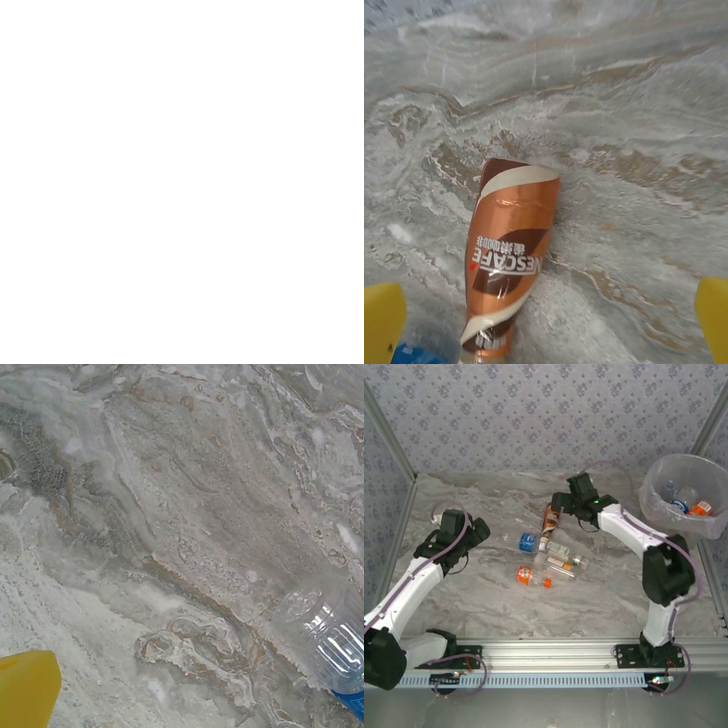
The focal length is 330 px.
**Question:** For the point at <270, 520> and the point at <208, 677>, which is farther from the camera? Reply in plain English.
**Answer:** Looks like the point at <270, 520>.

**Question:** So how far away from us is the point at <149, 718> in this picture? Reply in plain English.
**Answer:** It's roughly 0.235 metres from the lens.

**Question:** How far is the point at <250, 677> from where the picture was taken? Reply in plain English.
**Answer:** Estimated at 0.258 metres.

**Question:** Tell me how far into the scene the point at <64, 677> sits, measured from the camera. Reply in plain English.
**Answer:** 0.229 metres from the camera.

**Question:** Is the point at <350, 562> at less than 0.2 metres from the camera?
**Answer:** No.

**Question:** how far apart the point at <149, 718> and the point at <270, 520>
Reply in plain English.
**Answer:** Just about 0.187 metres.

